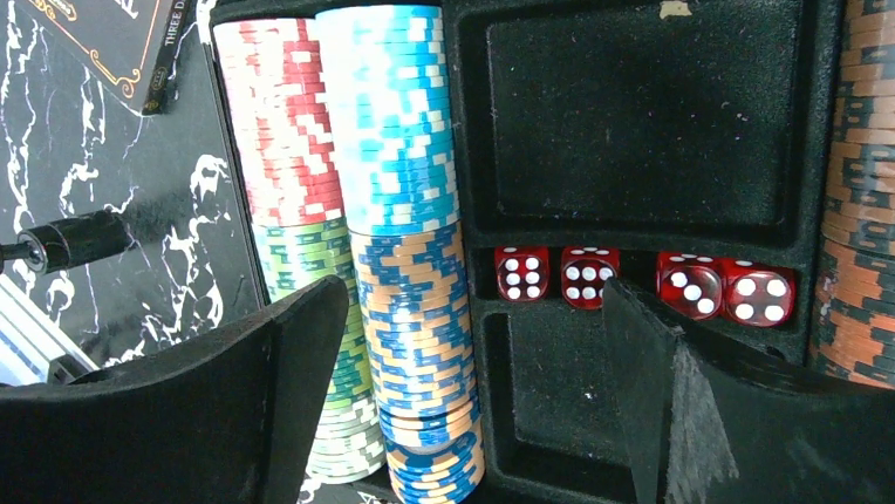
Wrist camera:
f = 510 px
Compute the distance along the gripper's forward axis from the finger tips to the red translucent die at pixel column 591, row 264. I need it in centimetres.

1.0 cm

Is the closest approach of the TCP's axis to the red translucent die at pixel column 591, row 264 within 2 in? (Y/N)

Y

